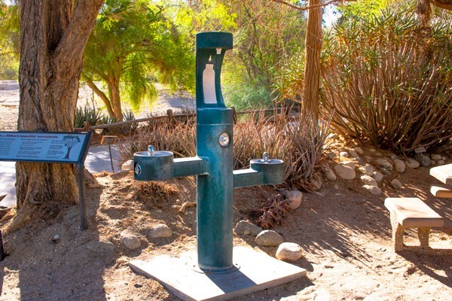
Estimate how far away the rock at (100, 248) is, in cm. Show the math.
Edges: (86, 246), (114, 246)
True size ≈ 24.6 cm
Size in the image = 114 - 86 = 28 px
Focal length ≈ 520 px
Depth = focal length * true size / size in the image = 520 * 24.6 / 28 = 456.9 cm
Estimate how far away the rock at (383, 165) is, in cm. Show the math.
Edges: (375, 160), (392, 167)
True size ≈ 26.2 cm
Size in the image = sqrt((392 - 375)^2 + (167 - 160)^2) = 18 px
Depth = focal length * true size / size in the image = 520 * 26.2 / 18 = 756.9 cm
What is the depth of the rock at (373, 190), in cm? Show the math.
Edges: (362, 187), (381, 190)
True size ≈ 24.4 cm
Size in the image = sqrt((381 - 362)^2 + (190 - 187)^2) = 19 px
Depth = focal length * true size / size in the image = 520 * 24.4 / 19 = 667.8 cm
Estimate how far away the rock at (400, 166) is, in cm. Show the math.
Edges: (399, 159), (399, 172)
True size ≈ 19.1 cm
Size in the image = 172 - 159 = 13 px
Depth = focal length * true size / size in the image = 520 * 19.1 / 13 = 764.0 cm
